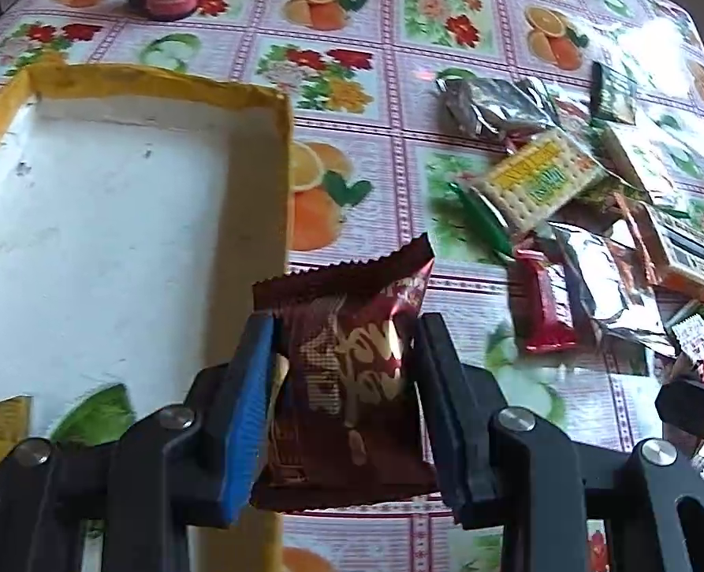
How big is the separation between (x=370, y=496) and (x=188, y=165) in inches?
9.19

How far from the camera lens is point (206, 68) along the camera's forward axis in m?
0.333

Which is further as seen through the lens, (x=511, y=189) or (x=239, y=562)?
(x=511, y=189)

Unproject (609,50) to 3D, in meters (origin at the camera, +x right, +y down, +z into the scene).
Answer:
(0.286, -0.246, 0.431)

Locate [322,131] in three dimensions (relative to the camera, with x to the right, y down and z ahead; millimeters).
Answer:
(-20, -104, 317)

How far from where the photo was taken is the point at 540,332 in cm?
24.8

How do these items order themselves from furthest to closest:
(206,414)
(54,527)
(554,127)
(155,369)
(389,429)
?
1. (554,127)
2. (155,369)
3. (389,429)
4. (206,414)
5. (54,527)

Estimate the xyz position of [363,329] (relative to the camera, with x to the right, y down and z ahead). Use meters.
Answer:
(0.002, 0.010, 0.108)

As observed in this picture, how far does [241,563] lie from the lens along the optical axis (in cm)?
17.0

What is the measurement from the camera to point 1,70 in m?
0.287

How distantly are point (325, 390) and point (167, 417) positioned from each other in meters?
0.038

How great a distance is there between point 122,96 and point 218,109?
0.066 m

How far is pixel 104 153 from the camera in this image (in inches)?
10.54

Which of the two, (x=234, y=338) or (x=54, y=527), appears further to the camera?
(x=234, y=338)

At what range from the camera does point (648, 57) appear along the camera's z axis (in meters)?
0.441

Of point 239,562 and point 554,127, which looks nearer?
point 239,562

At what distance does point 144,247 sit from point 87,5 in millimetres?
302

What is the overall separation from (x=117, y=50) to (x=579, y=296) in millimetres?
393

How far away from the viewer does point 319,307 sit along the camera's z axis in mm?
115

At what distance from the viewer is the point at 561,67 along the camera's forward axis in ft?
1.362

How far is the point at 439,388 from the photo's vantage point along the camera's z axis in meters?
0.094

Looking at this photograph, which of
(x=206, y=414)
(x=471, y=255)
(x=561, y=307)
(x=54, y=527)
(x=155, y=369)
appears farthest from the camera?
(x=471, y=255)

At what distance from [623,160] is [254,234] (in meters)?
0.298
